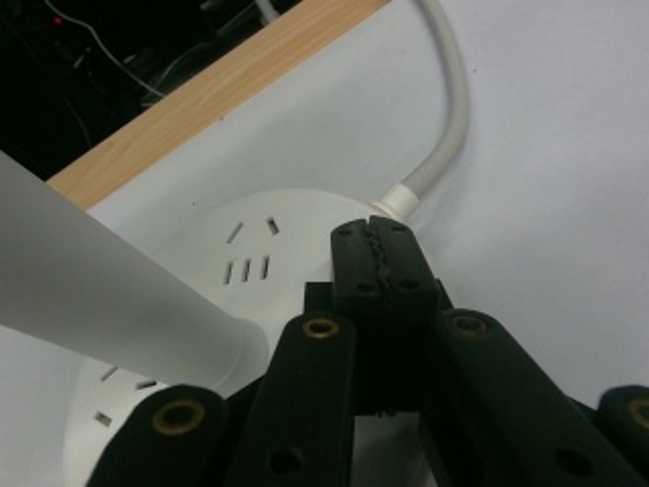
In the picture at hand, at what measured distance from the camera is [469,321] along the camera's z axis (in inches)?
2.83

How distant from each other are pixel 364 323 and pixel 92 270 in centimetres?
4.7

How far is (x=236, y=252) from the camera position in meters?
0.138

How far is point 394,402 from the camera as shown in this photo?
0.079 meters

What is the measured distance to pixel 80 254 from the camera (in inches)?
2.81

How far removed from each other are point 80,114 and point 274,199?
148.1cm

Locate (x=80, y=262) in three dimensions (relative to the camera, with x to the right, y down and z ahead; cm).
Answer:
(-4.0, 0.3, 7.1)

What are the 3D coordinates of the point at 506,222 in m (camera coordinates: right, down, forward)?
(0.058, -0.007, 0.139)

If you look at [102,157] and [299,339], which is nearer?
[299,339]

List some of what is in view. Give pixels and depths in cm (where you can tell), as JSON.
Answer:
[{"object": "white cable", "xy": [455, 112]}, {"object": "slanted white stem", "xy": [49, 274], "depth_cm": 6.8}]

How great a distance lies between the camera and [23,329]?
7.3 cm

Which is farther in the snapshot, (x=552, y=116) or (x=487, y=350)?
(x=552, y=116)

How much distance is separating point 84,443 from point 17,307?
0.245 feet

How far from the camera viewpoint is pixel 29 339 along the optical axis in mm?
208

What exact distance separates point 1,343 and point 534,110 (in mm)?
261

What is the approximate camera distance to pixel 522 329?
12.1cm

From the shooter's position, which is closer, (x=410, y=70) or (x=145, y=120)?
(x=410, y=70)

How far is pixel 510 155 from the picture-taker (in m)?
0.151
